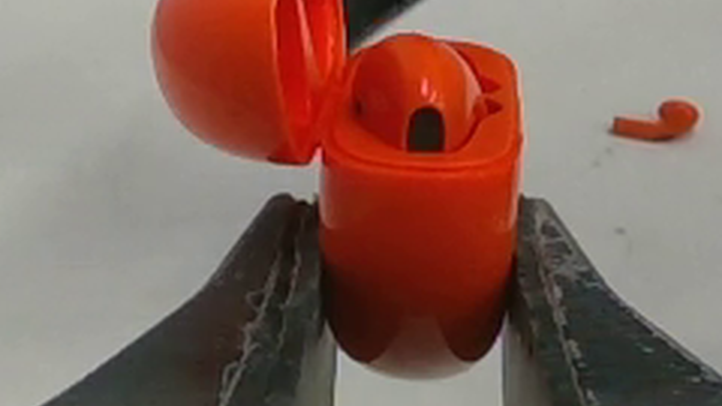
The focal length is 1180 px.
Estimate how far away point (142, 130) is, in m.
0.45
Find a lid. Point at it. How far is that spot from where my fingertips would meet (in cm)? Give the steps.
Where the fingertips would meet: pixel (422, 227), depth ≈ 14.9 cm
Lid: pixel (251, 25), depth ≈ 11.5 cm
Forward = object depth − fingertip depth = 11.5 − 14.9 = -3.4 cm
Right of the fingertips ≈ -1.7 cm
Down from the fingertips ≈ -2.4 cm
Total distance = √(forward² + right² + down²) = √((-3.4)² + (-1.7)² + (-2.4)²) = 4.5 cm
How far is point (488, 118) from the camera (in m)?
0.12
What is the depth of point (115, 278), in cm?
38.9
